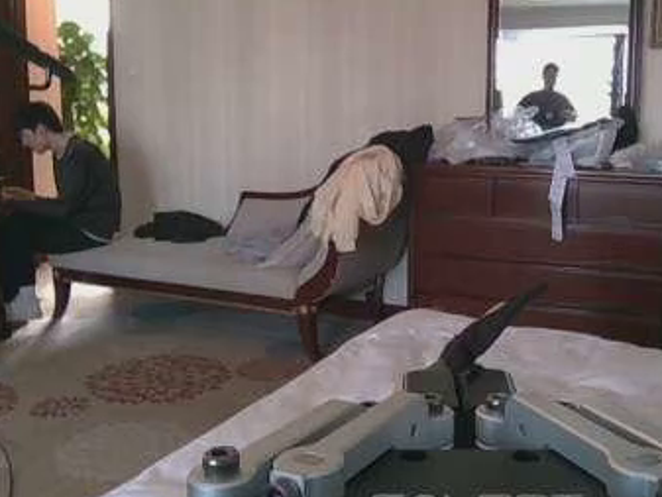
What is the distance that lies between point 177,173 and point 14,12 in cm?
163.9

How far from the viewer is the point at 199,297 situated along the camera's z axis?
3.797m

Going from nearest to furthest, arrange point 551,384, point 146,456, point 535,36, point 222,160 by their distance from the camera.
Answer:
1. point 551,384
2. point 146,456
3. point 535,36
4. point 222,160

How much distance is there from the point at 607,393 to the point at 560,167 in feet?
5.917

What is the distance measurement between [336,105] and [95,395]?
190.1 centimetres

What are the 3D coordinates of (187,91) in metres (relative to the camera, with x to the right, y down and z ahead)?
(-0.832, -0.927, 4.578)

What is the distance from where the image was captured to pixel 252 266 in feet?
12.023

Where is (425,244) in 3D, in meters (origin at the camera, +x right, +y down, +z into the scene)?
(0.427, -0.019, 3.438)

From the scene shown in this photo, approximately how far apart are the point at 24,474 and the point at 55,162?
2057 millimetres

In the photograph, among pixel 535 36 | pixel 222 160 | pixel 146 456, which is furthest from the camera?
pixel 222 160

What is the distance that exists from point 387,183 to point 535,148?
646mm

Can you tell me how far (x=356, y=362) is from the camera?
1.570 metres

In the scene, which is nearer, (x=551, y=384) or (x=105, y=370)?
(x=551, y=384)

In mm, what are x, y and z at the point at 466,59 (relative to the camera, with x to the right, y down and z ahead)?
(671, -934, 3716)

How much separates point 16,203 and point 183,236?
2.887ft

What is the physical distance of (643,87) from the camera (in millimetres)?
3326

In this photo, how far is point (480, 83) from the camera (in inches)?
145.73

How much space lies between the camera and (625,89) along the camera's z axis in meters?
3.312

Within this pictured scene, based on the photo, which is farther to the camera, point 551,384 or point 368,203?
point 368,203

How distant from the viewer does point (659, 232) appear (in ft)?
9.634

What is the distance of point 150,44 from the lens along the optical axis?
465.5 cm

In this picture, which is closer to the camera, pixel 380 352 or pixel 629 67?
pixel 380 352

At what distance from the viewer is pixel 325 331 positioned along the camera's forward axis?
3.910m
